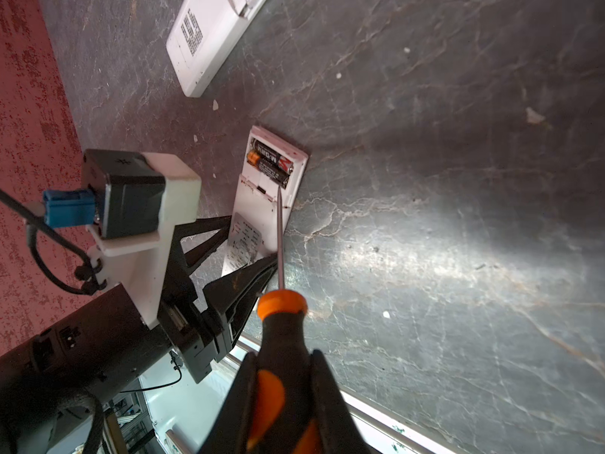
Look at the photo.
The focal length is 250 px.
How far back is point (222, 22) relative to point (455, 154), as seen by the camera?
Point (222, 22) sits deeper in the scene than point (455, 154), by 1.6 inches.
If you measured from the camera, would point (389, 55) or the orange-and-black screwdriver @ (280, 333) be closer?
Checking point (389, 55) against the orange-and-black screwdriver @ (280, 333), the one with less depth is the orange-and-black screwdriver @ (280, 333).
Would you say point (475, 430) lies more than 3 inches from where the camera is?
Yes
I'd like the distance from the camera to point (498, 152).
Along the camera's viewing axis, point (498, 152) is 4.9 inches out.
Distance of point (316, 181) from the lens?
Point (316, 181) sits 7.3 inches from the camera.
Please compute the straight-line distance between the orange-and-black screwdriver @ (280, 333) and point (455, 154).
Point (455, 154) lies at a distance from the orange-and-black screwdriver @ (280, 333) of about 4.6 inches.
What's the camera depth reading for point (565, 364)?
Along the camera's viewing axis, point (565, 364) is 5.3 inches out.
